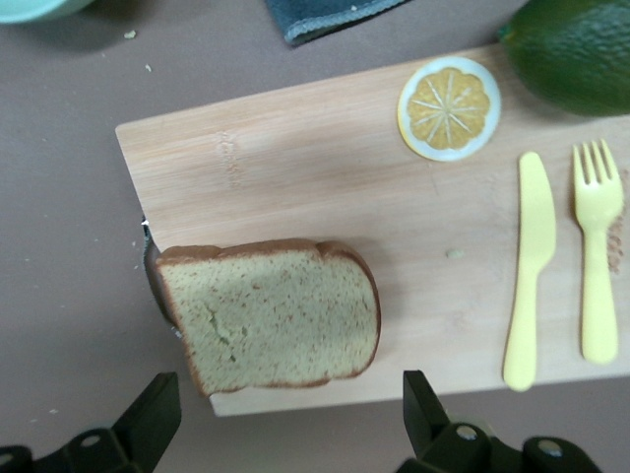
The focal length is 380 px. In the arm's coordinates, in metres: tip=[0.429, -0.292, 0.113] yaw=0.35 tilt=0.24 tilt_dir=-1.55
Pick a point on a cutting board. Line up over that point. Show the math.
Cutting board: pixel (309, 160)
Spot straight below the gripper: (310, 281)
Error right in the picture ≈ -0.001 m
Error up in the picture ≈ 0.077 m
Picture right, in the arm's axes = (cos(yaw), sin(yaw)) = (cos(0.35), sin(0.35)) = (0.939, 0.343)
Picture up, in the arm's axes = (-sin(yaw), cos(yaw)) = (-0.343, 0.939)
Move = error right × picture right + error up × picture up = -0.001 × (0.939, 0.343) + 0.077 × (-0.343, 0.939) = (-0.027, 0.072) m
New position = tip + move = (0.429, -0.292) + (-0.027, 0.072) = (0.402, -0.220) m
Length of the move = √((-0.027)² + 0.072²) = 0.077 m
Lined up before the move (within 0.02 m)? 0.077 ≥ 0.02, so no
